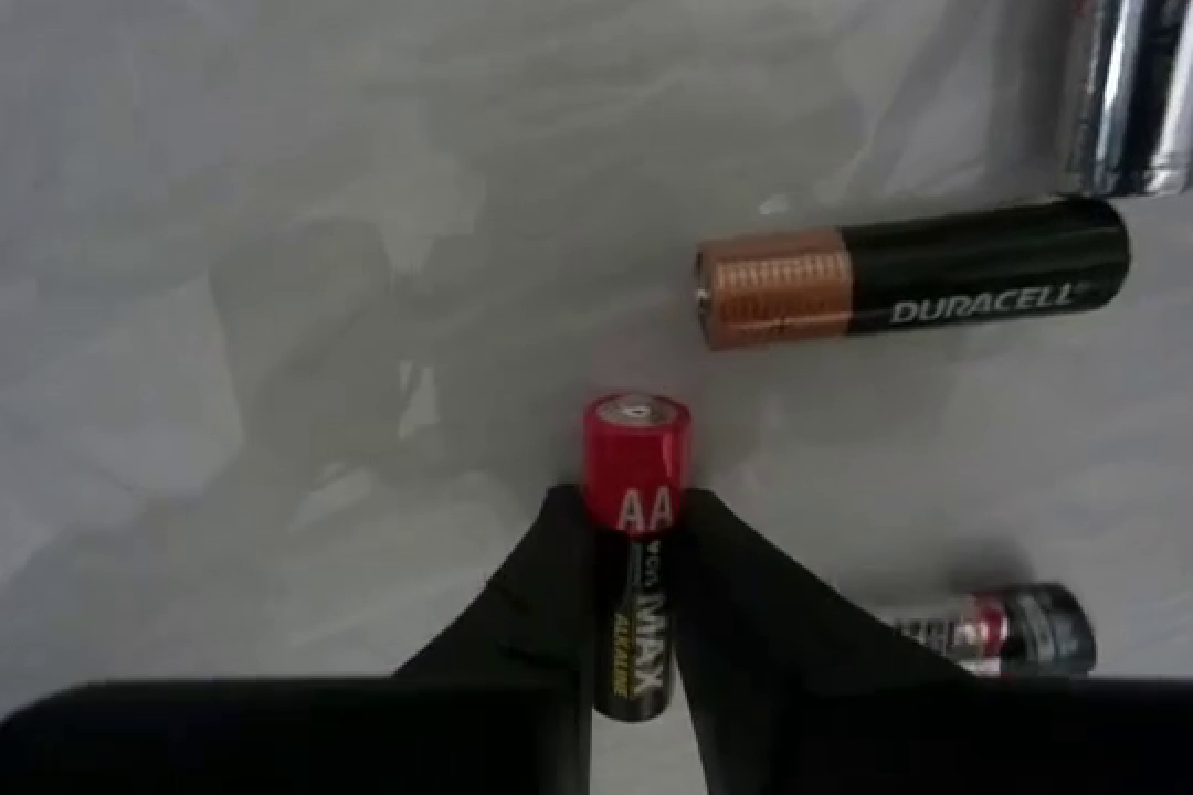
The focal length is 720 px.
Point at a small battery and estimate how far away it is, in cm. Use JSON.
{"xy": [632, 422], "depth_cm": 8.8}
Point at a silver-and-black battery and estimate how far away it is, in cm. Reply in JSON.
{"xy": [1010, 630], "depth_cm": 10.6}
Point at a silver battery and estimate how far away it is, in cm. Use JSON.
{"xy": [1147, 45], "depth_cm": 7.4}
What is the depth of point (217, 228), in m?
0.090
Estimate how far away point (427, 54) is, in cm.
8.2
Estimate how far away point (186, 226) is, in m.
0.090
